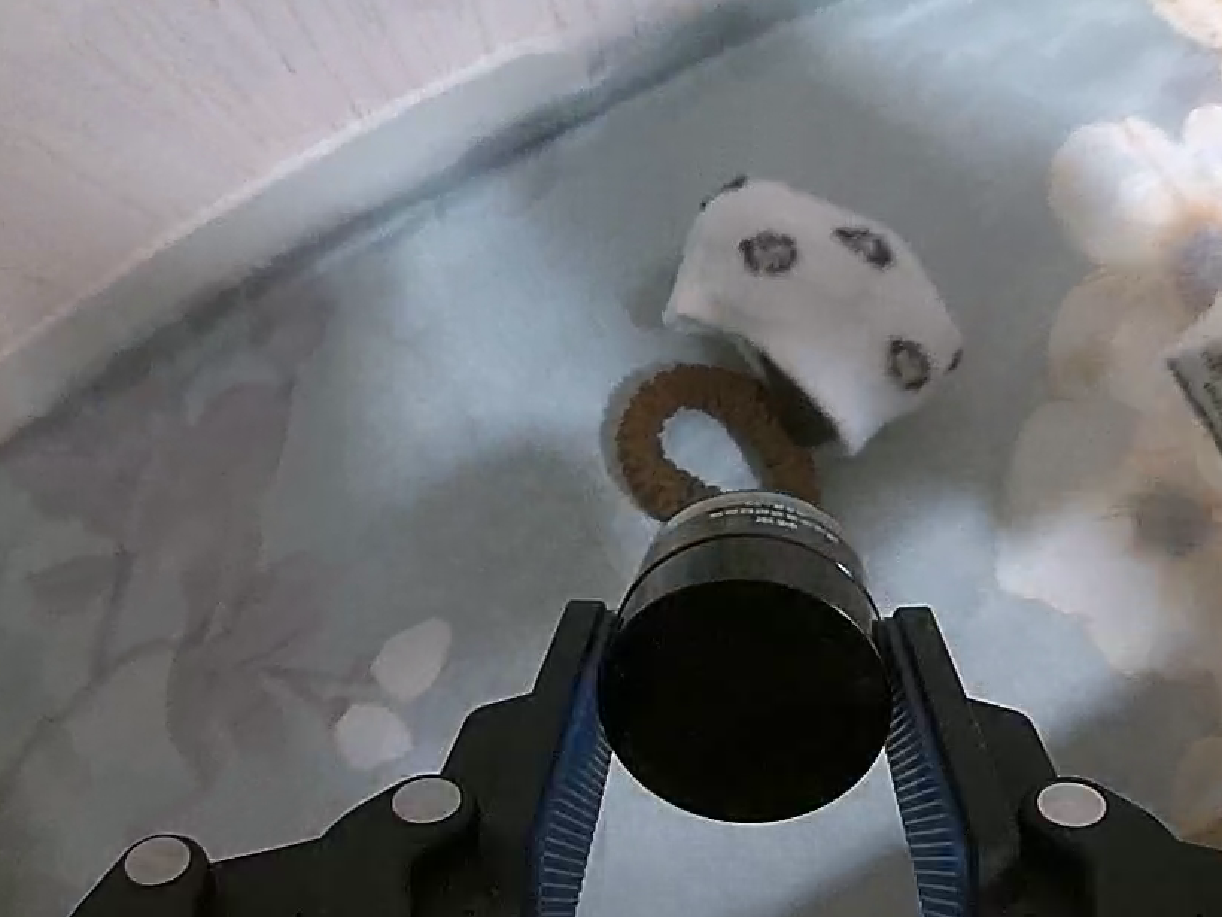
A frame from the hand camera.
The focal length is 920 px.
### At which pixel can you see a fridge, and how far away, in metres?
This photo doesn't show any fridge.

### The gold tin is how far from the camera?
I can't spot any gold tin.

### At which pixel can you see a pale blue floral tablecloth, and how far away, in metres?
(228, 442), 0.227 m

### Point to the black round jar, then give the depth in metres.
(741, 704), 0.108 m

